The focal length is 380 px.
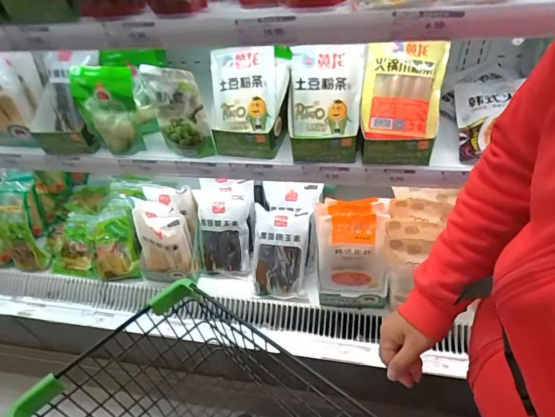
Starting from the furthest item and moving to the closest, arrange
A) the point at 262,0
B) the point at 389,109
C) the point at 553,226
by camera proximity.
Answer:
the point at 389,109 > the point at 262,0 > the point at 553,226

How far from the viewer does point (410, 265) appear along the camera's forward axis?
825 mm

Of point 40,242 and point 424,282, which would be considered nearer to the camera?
point 424,282

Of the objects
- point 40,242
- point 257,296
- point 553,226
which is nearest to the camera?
point 553,226

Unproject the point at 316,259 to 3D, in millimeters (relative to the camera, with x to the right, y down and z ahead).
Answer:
(100, 130, 973)

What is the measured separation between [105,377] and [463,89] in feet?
3.059

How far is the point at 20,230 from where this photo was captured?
3.515 ft

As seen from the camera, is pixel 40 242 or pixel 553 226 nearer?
pixel 553 226

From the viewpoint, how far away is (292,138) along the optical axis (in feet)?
2.563

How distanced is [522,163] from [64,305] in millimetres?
1116

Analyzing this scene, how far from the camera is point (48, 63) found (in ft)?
2.865

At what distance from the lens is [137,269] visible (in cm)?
108.6

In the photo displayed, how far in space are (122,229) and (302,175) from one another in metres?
0.601

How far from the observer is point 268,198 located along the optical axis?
1.030m

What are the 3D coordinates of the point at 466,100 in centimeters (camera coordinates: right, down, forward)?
(39.4, -22.4, 78.8)

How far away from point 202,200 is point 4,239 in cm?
59.9

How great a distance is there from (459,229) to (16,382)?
1606 mm

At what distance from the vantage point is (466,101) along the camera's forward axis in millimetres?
788

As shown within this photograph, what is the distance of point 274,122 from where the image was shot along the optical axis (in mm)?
801

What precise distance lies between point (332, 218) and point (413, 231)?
180 millimetres

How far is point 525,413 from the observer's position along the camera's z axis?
0.366 m

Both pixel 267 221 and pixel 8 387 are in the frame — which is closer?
pixel 267 221

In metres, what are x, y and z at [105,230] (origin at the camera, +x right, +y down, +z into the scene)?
(-0.506, 0.065, 1.113)
